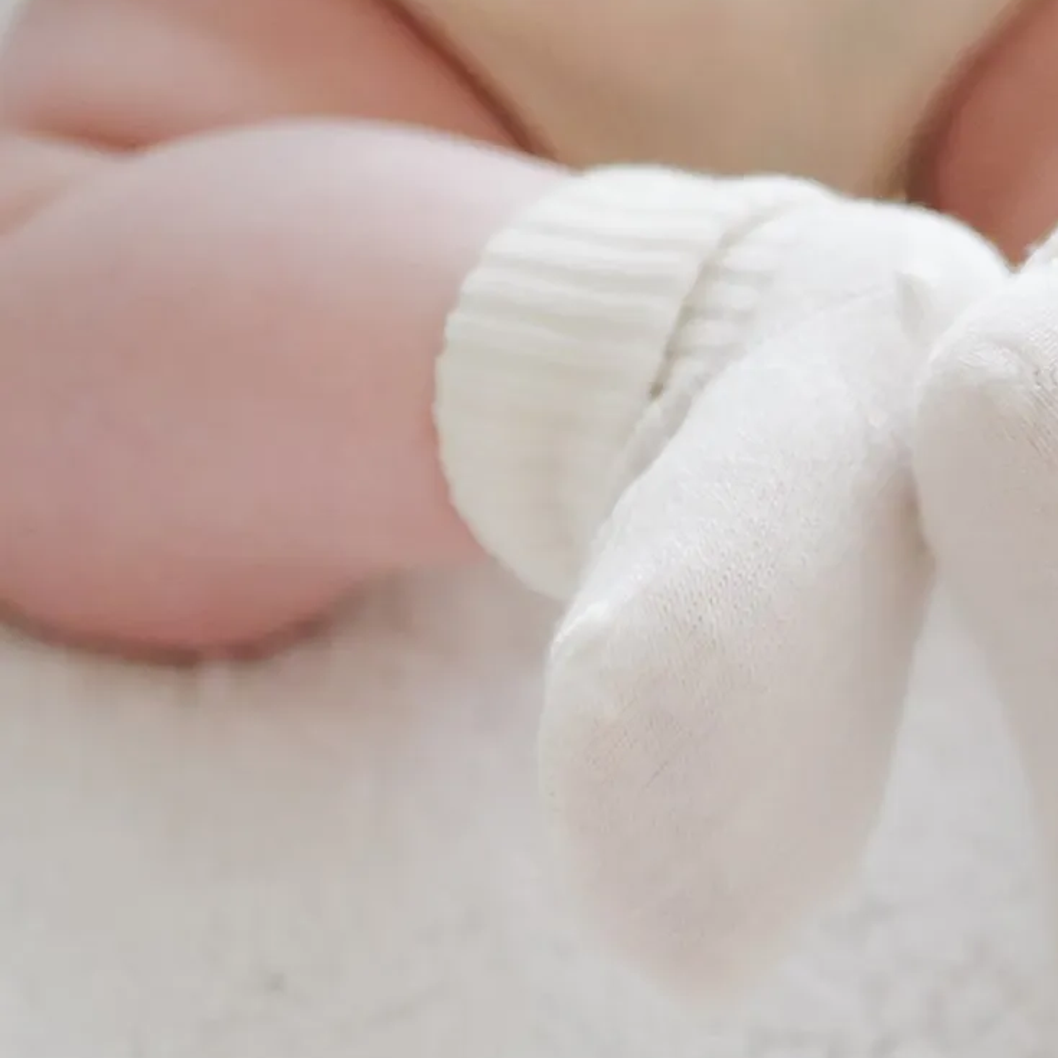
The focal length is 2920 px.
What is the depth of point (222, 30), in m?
0.427
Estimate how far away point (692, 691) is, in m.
0.307
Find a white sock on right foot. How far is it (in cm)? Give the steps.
Location: (709, 529)
Endpoints: (702, 178), (717, 986)
Size in the image = sqrt((717 - 702)**2 + (986 - 178)**2) = 808 px
Physical size ~ 9.1 cm
Depth = focal length * physical size / size in the image = 2920 * 9.1 / 808 = 32.9 cm
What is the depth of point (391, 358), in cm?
35.7
